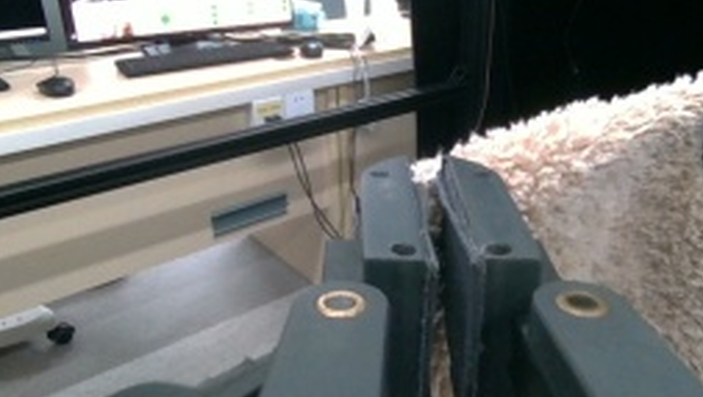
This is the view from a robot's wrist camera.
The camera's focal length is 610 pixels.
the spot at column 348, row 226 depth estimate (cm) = 175
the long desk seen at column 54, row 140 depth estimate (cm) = 116
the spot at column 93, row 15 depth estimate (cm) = 148
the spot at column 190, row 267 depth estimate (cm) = 202
